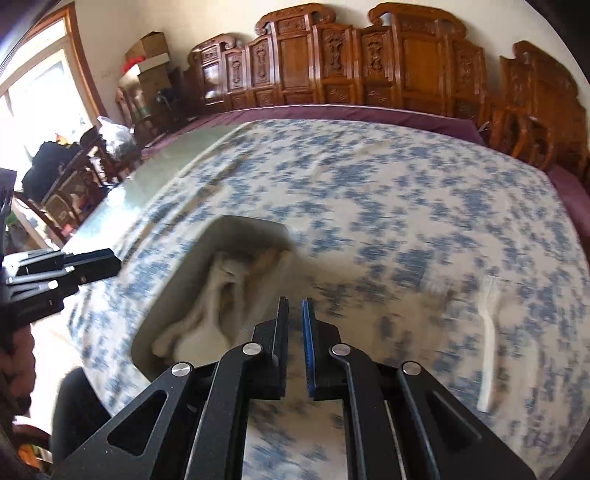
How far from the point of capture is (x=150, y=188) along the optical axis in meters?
0.53

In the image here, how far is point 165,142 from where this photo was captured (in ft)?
3.93

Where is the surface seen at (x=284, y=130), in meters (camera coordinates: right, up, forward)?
(-0.025, 0.330, 0.570)

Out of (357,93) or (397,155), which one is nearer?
(397,155)

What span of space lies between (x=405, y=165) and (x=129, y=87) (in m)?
2.10

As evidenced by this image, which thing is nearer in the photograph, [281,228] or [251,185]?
[281,228]

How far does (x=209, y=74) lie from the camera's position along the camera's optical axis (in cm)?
126.6

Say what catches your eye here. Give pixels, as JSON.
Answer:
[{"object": "white plastic fork", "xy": [489, 332]}]

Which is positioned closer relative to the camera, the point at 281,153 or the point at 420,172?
the point at 420,172

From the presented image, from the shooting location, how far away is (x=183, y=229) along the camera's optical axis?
367 mm

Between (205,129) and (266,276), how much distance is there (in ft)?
2.60

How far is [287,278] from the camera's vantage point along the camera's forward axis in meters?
0.26

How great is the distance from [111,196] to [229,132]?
0.49 meters

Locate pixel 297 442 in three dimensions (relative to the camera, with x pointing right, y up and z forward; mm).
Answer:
(3, -172, 148)

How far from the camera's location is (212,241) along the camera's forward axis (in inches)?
10.98

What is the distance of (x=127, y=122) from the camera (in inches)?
50.85

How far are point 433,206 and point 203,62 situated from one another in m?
1.88

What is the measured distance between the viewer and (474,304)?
191mm
